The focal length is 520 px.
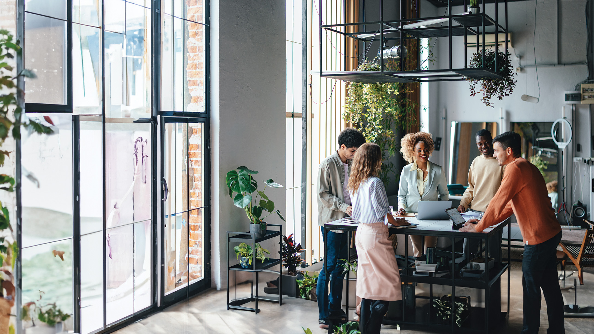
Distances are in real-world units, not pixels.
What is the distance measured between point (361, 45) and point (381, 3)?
10.6 feet

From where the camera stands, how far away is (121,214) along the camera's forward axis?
4312 mm

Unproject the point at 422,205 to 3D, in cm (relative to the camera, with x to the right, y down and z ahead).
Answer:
(104, 32, 433)

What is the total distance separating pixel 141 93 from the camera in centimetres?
450

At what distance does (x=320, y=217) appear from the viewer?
4.45 metres

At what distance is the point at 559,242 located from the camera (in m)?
4.38

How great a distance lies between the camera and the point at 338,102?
6887 mm

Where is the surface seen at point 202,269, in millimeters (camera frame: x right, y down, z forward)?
(-947, 1026, 5238)

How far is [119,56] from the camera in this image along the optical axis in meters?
4.21

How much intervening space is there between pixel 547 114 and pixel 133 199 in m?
7.84

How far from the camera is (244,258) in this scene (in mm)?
4918

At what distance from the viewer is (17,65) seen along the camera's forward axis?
326 centimetres

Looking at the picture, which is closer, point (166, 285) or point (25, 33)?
point (25, 33)

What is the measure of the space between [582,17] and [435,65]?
2.61 m

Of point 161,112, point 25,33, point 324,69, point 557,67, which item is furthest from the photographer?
point 557,67

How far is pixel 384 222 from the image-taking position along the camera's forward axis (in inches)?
144

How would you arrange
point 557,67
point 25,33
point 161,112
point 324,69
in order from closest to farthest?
1. point 25,33
2. point 161,112
3. point 324,69
4. point 557,67

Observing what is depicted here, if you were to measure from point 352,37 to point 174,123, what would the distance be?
6.31 ft

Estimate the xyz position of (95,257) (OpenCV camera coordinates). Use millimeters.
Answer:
(-1553, 696, 4023)

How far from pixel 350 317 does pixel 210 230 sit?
5.49 ft

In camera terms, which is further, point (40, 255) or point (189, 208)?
point (189, 208)

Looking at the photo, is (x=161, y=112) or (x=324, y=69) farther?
(x=324, y=69)

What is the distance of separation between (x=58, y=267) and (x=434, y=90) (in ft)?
26.4
